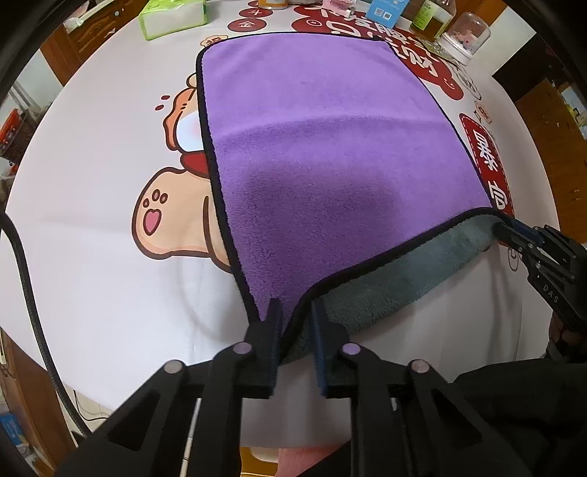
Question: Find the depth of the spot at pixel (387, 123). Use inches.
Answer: 7.1

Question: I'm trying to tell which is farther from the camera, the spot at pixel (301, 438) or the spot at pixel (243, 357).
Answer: spot at pixel (301, 438)

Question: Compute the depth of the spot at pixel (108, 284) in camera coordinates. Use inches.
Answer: 4.9

